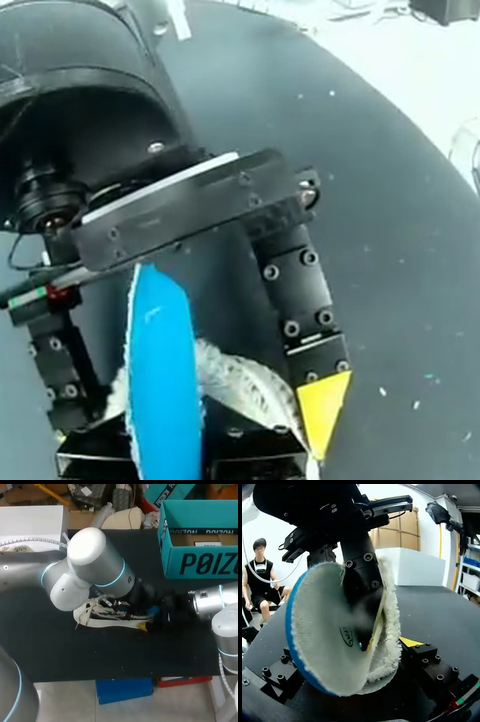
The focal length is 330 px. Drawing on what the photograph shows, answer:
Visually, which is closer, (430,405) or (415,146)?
(430,405)

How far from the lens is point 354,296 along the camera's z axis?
0.153 metres

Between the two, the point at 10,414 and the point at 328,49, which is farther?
the point at 328,49

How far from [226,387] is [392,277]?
0.099m

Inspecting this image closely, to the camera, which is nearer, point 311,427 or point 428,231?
point 311,427

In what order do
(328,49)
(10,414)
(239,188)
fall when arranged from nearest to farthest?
(239,188)
(10,414)
(328,49)

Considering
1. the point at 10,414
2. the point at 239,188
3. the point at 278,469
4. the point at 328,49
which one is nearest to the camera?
the point at 278,469

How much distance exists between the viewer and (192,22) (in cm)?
29.4

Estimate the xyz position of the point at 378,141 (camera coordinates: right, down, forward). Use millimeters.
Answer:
(86, -62, 188)

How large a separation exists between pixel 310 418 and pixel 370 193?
122 mm

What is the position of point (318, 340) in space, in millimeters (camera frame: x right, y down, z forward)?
(27, 33, 107)

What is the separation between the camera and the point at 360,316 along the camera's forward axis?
0.486 feet

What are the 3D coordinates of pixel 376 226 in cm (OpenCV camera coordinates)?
(7.2, -0.9, 16.6)

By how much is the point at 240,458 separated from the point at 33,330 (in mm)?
98

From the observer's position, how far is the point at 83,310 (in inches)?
6.96

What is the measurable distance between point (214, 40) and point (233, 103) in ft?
0.330

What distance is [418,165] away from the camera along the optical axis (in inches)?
6.95

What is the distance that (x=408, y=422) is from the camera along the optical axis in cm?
12.2

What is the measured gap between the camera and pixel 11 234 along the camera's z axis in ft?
0.720

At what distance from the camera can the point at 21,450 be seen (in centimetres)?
14.4

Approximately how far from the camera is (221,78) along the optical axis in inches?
9.40

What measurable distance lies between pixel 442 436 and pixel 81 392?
0.165m

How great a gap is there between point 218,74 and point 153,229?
189 mm
